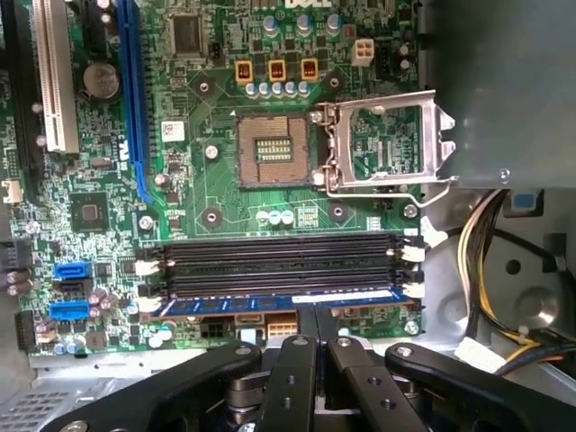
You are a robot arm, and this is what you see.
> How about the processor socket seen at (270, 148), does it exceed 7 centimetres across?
no
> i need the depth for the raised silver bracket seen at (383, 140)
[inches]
8.2 inches
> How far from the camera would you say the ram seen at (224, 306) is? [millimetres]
194 millimetres
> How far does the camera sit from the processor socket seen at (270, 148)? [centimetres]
20.7 centimetres
